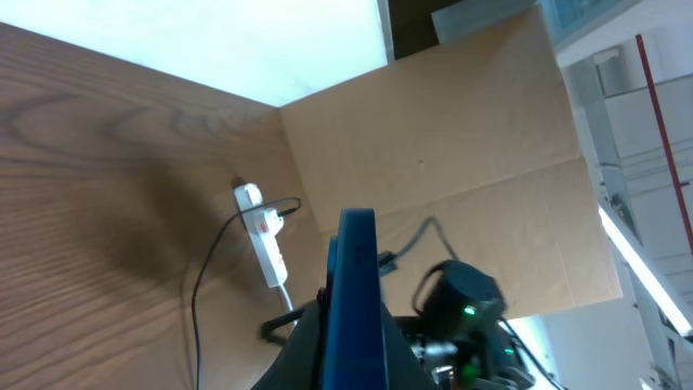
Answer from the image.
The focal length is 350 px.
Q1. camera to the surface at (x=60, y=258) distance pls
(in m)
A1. I'd estimate 0.322 m.

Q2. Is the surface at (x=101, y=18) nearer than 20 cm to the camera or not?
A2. No

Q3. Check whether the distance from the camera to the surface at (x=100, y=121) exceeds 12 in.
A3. Yes

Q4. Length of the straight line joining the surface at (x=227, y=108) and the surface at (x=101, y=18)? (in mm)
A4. The distance is about 367 mm.

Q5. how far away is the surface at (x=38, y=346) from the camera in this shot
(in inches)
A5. Close to 11.2 in.

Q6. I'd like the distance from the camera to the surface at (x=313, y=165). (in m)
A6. Estimated at 1.062 m.

